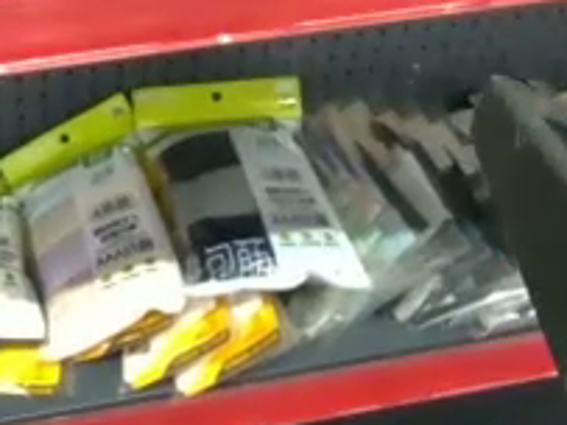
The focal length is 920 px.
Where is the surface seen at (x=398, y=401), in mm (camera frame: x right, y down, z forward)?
(82, 145, 775)

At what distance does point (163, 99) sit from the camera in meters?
0.785

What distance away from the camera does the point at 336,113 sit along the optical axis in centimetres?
88.1

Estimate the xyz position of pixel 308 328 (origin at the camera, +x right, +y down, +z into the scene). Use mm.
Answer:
(15, 86, 723)

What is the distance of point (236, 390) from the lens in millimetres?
718

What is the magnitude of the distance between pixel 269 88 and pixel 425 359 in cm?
25.3

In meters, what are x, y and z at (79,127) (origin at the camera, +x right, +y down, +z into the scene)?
(-0.172, -0.072, 0.769)

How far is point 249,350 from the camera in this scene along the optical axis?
71.4cm

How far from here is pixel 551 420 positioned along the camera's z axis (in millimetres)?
1144

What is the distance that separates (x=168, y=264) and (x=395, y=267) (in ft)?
0.598

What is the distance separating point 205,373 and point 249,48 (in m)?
0.294

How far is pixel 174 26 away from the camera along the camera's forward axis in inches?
17.00

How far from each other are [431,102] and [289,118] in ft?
0.605

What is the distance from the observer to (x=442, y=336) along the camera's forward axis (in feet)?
2.543

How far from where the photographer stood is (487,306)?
78.4cm

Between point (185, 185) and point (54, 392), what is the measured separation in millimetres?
193

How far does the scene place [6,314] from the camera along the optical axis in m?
0.700

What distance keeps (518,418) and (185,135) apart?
0.560m
